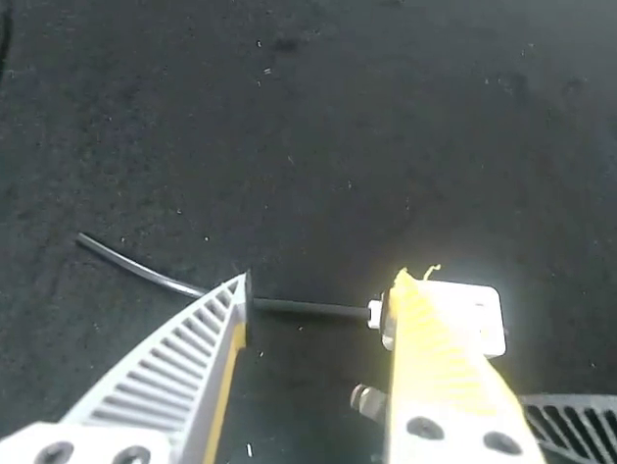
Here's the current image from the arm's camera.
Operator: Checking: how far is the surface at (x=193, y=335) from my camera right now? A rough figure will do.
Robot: 0.10 meters
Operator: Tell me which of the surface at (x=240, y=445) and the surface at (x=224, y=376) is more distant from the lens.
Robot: the surface at (x=240, y=445)
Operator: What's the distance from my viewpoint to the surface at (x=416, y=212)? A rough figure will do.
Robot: 0.25 meters
